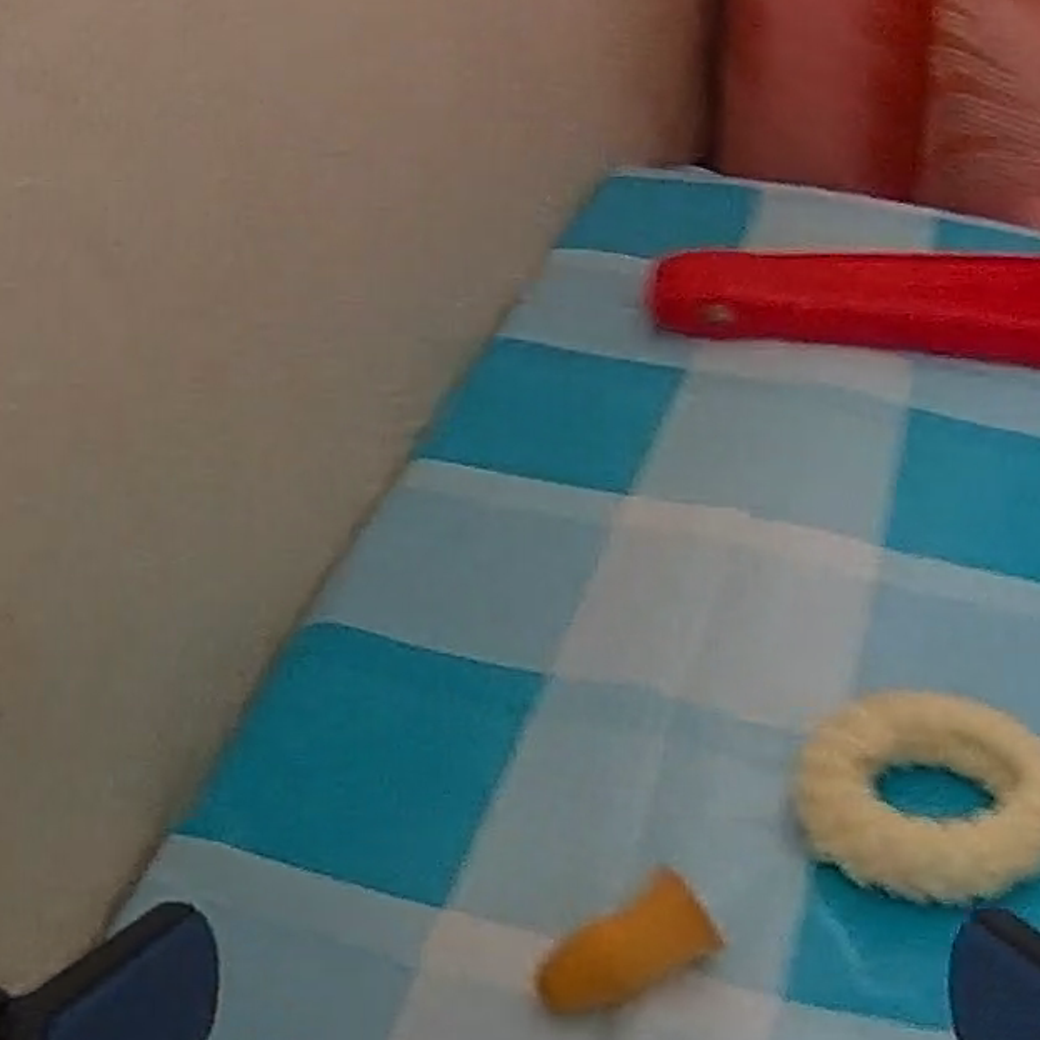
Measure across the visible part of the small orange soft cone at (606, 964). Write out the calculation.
Real size: about 2.8 cm
Endpoints: (545, 1006), (698, 902)
Apparent size = sqrt((698 - 545)^2 + (1006 - 902)^2) = 185 px
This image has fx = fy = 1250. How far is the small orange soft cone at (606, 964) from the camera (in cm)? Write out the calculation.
Depth = focal length * real size / apparent size = 1250 * 2.8 / 185 = 18.9 cm
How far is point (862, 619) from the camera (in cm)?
24.9
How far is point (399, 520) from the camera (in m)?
0.271
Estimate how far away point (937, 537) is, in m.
0.267
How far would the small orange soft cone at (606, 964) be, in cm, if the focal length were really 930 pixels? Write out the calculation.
Depth = focal length * real size / apparent size = 930 * 2.8 / 185 = 14.1 cm
